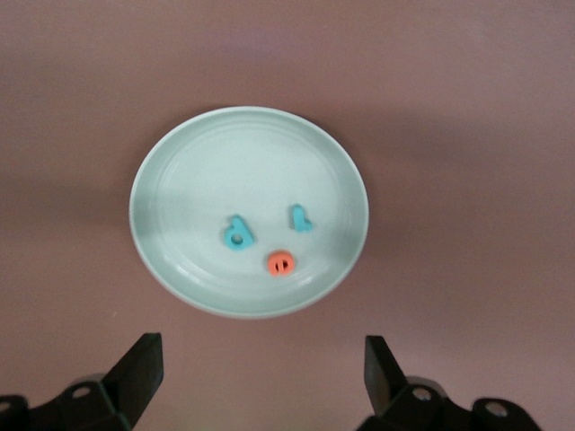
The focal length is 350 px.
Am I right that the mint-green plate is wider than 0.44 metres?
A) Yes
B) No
B
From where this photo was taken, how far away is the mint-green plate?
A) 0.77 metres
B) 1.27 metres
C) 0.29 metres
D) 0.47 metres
C
